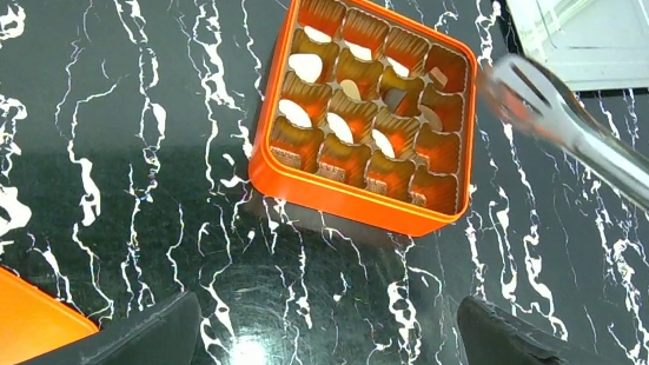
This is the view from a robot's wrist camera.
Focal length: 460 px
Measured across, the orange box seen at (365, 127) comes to 0.19 m.
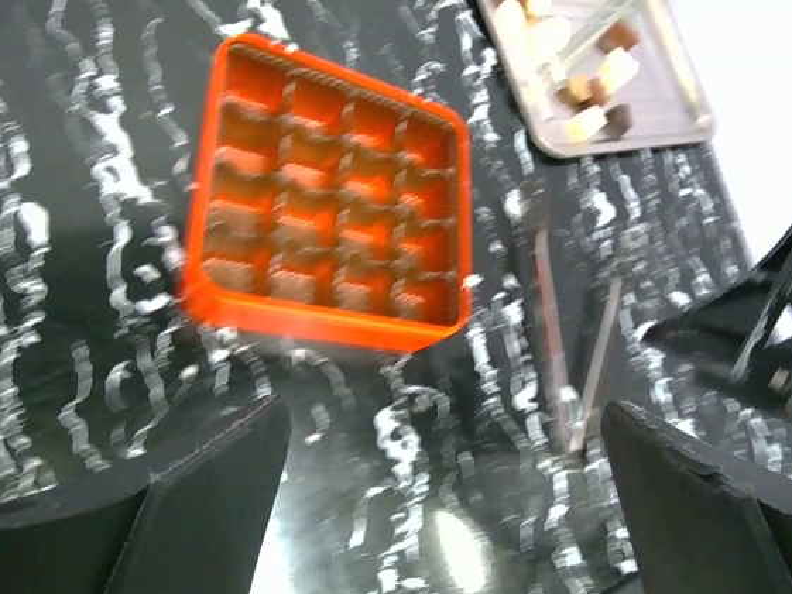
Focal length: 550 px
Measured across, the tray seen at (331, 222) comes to 0.19 m.
